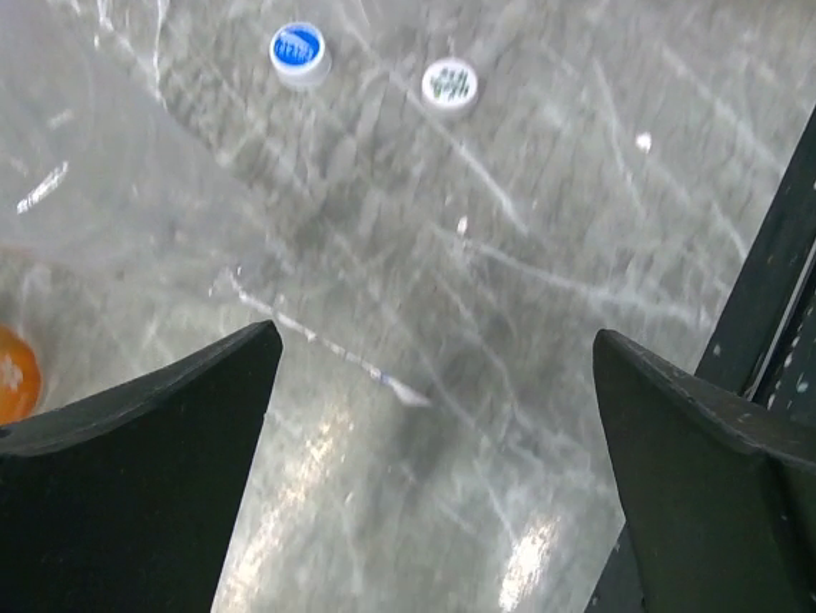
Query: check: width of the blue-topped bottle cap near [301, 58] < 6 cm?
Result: Yes.
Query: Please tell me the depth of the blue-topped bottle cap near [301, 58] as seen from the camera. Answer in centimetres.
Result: Estimated at 29.1 cm.
